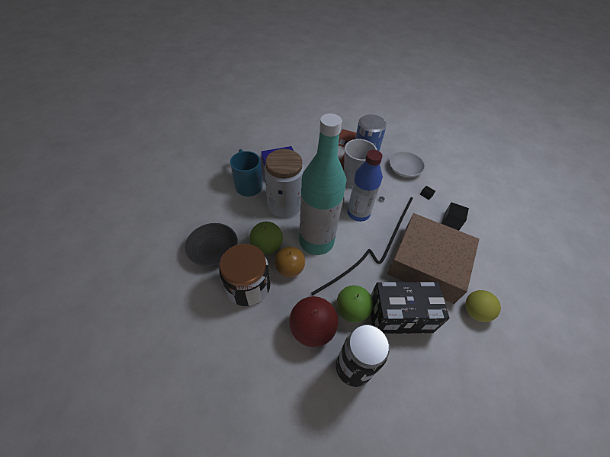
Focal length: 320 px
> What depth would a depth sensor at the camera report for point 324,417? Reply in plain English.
The range from the camera to point 324,417 is 494 millimeters.
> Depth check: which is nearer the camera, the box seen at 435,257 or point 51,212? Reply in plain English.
Of the box seen at 435,257 and point 51,212, the one in front from the camera's view is the box seen at 435,257.
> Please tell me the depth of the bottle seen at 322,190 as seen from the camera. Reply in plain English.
Seen from the camera, the bottle seen at 322,190 lies at a depth of 514 millimeters.
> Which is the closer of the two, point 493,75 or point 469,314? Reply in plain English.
Between point 469,314 and point 493,75, the nearer to the camera turns out to be point 469,314.
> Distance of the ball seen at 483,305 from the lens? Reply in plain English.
The scene depth at the ball seen at 483,305 is 559 millimeters.
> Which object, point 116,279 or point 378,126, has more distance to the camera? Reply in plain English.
Of point 116,279 and point 378,126, the one with the larger depth is point 378,126.
